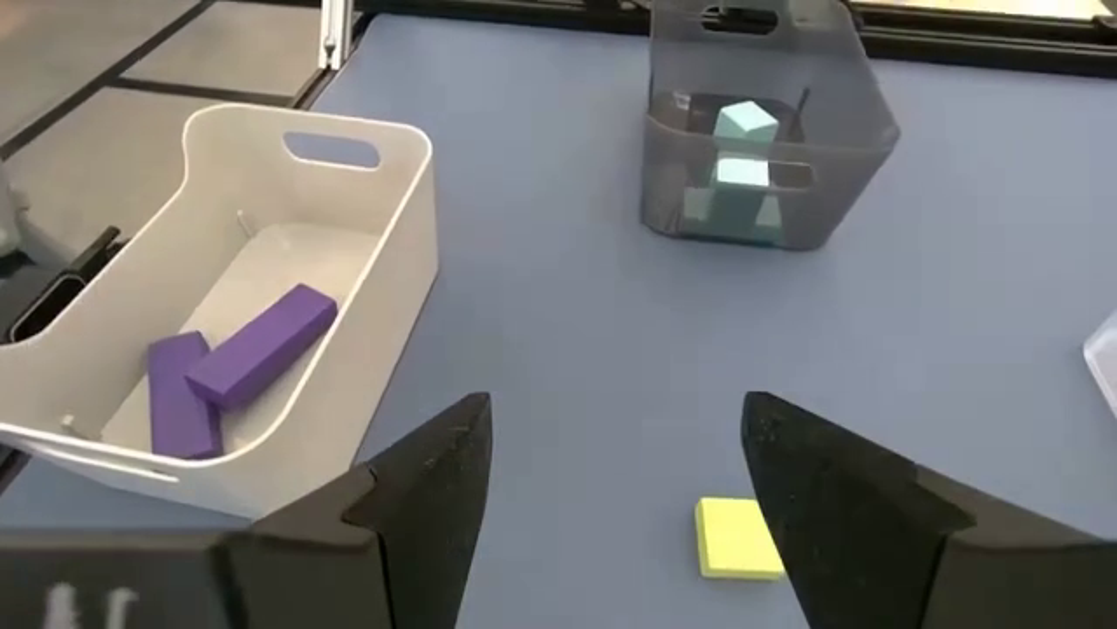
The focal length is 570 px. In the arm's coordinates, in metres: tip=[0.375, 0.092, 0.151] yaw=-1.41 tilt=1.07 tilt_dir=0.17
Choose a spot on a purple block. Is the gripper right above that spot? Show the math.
Purple block: at (262, 350)
Going straight down, the gripper lands at: (599, 614)
Gap right in the image ≈ -0.161 m
Gap up in the image ≈ 0.109 m
Image right, in the arm's axes = (cos(yaw), sin(yaw)) = (cos(-1.41), sin(-1.41)) = (0.160, -0.987)
Image up, in the arm's axes = (-sin(yaw), cos(yaw)) = (0.987, 0.160)
Move = gap right · image right + gap up · image up = -0.161 · (0.160, -0.987) + 0.109 · (0.987, 0.160) = (0.082, 0.176) m
Goal = tip + move = (0.375, 0.092) + (0.082, 0.176) = (0.457, 0.268) m
Length of the move = √(0.082² + 0.176²) = 0.194 m
Lined up (within 0.02 m)? 0.194 ≥ 0.02, so no
